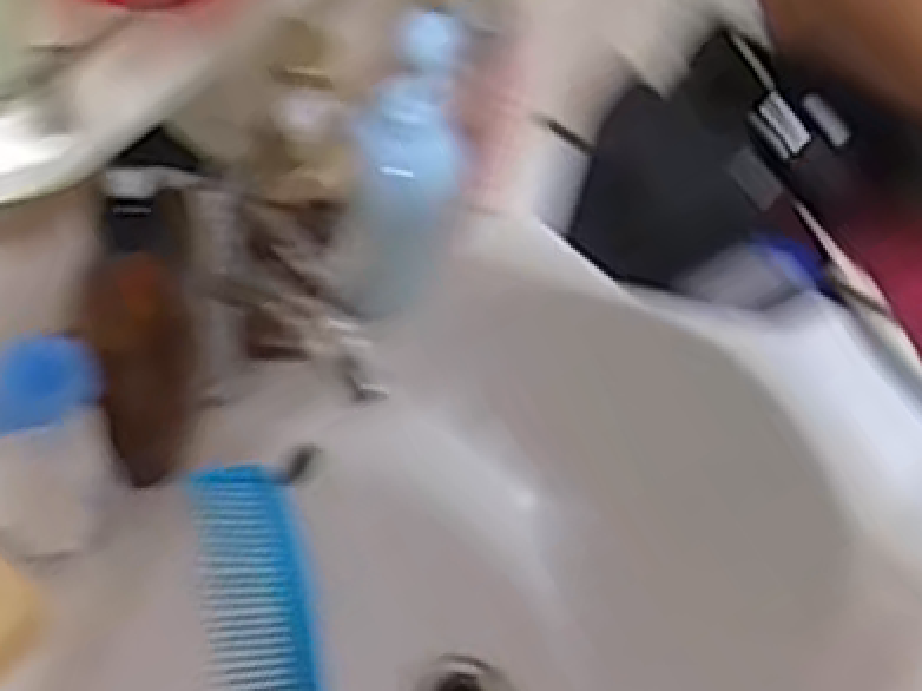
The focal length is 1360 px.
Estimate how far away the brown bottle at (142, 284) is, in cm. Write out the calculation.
Opposite edges: (153, 129), (139, 487)
Actual size ≈ 18.1 cm
Size in pixels = √((153 - 139)² + (487 - 129)²) = 358 px
Depth = focal length · actual size / size in pixels = 1360 · 18.1 / 358 = 68.8 cm
